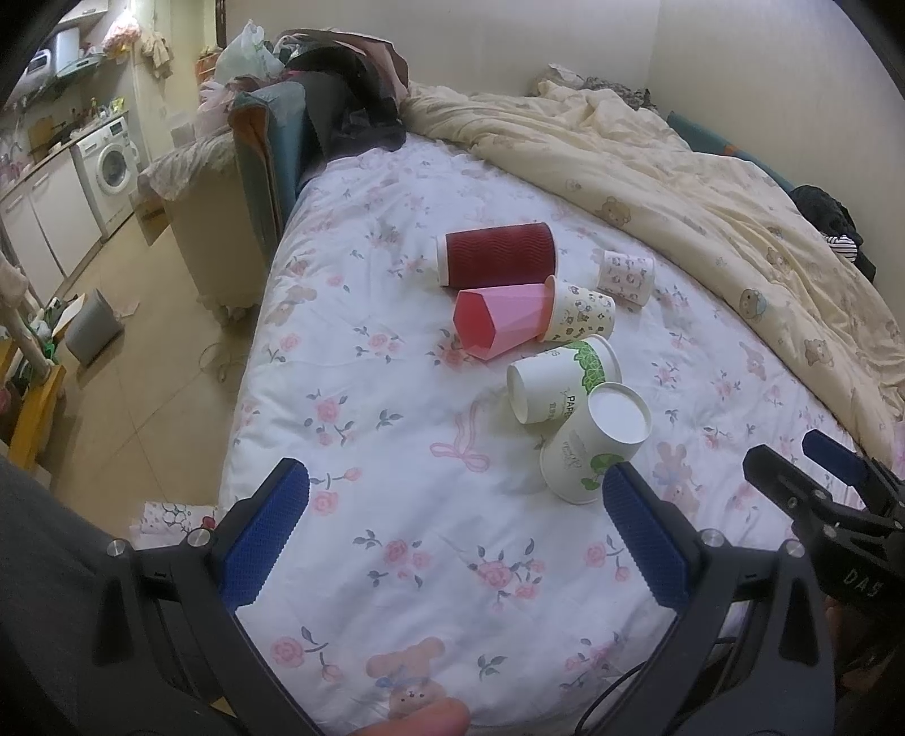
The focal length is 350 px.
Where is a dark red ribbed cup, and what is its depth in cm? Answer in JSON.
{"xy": [513, 254], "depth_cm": 35.6}
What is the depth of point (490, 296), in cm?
30.1
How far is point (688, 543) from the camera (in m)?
0.060
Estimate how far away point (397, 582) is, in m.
0.195
